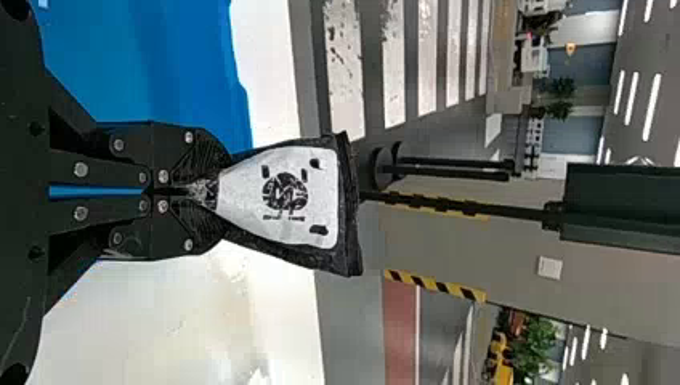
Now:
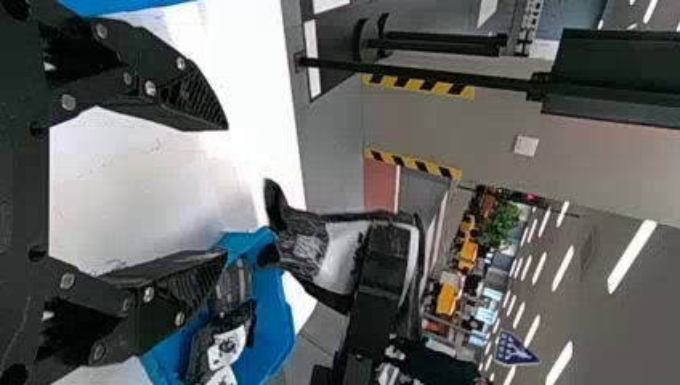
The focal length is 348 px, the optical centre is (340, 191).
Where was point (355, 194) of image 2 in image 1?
[374, 317]
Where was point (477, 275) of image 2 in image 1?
out of view
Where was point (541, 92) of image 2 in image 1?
[556, 222]
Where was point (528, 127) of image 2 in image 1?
[548, 250]
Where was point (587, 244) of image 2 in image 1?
[642, 374]
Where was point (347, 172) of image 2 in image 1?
[365, 293]
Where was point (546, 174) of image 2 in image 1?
[576, 297]
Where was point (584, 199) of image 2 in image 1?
[626, 327]
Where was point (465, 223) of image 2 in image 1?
[496, 343]
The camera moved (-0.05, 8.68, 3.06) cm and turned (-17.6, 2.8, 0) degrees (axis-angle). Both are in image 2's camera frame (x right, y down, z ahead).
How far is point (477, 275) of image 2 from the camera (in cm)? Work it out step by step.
Same point in image 1: out of view, so can't triangulate
Depth ≈ 805.4 cm
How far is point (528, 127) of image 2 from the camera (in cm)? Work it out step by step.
Same point in image 1: (548, 250)
Lens distortion: small
With the camera's turn undone = (548, 250) rotated by (17.6, -2.8, 0) degrees = (525, 142)
Disparity in y = 142 − 127 = 15 px
Pixels from centre = 142 − 191 = -49 px
Depth = (focal length × move down − pixels from centre × move ahead) / disparity = (348 × 8.68 − (-49) × 3.06) / 15 = (3020.64 − (-149.94)) / 15 = 3170.58 / 15 = 211.4 cm
